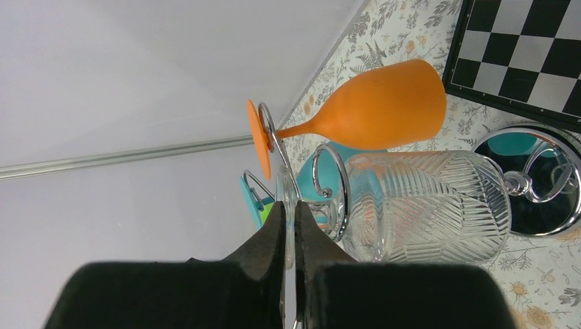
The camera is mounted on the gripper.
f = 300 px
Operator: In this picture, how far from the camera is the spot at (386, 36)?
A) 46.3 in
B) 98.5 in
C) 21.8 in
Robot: C
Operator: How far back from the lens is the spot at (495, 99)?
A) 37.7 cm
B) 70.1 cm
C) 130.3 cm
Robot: A
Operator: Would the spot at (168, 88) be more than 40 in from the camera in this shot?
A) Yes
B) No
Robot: B
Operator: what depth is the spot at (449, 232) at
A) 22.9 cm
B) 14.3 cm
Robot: B
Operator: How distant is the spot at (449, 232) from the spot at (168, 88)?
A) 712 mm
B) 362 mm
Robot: A
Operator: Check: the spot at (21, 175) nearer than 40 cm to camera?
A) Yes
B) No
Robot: B
